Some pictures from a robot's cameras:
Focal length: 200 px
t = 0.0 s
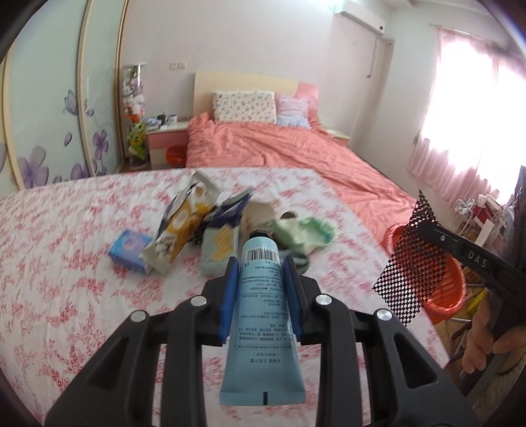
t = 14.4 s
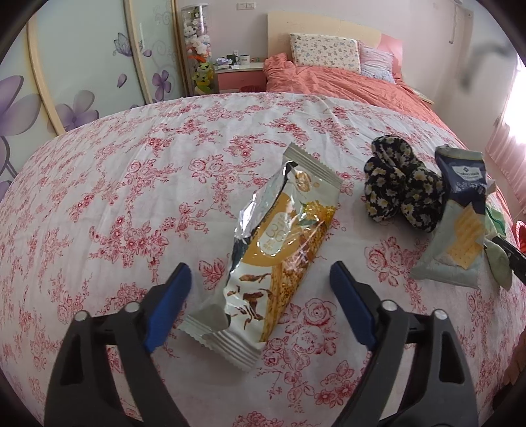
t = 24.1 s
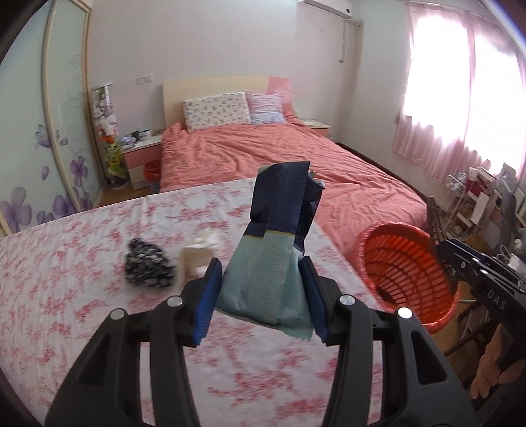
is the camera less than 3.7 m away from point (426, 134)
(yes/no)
Yes.
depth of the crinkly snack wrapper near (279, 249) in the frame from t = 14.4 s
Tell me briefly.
Estimated at 0.11 m.
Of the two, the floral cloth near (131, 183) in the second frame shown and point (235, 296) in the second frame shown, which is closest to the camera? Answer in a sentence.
It looks like point (235, 296) in the second frame shown is nearer.
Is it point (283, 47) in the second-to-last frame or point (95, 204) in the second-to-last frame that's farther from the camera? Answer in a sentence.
Point (283, 47) in the second-to-last frame is more distant.
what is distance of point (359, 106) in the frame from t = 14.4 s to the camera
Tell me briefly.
0.27 m.
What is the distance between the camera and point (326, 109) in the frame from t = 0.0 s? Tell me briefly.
Close to 2.35 m.
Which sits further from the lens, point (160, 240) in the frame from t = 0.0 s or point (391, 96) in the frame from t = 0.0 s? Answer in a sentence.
Point (391, 96) in the frame from t = 0.0 s is more distant.
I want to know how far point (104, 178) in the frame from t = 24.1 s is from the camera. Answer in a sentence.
That's 1.75 m.
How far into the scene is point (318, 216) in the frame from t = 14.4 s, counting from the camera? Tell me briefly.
Roughly 0.13 m.
